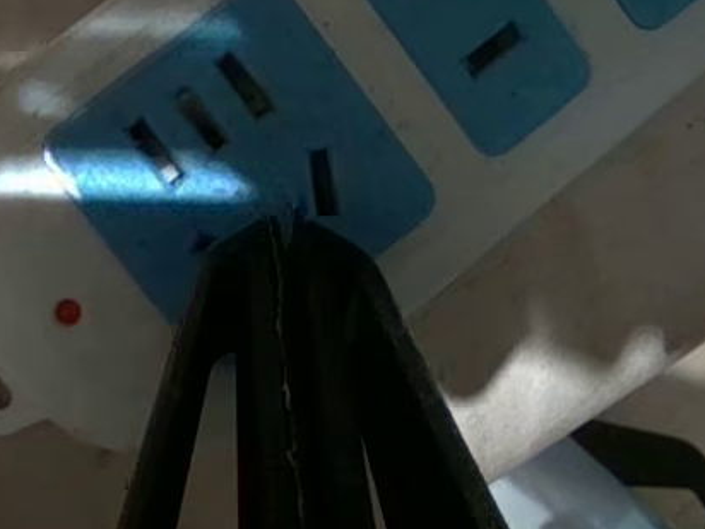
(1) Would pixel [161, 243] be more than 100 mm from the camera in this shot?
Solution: yes
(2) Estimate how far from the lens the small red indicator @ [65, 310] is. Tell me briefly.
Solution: Depth: 135 mm.
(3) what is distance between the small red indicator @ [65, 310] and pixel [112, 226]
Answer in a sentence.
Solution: The distance is about 12 mm.
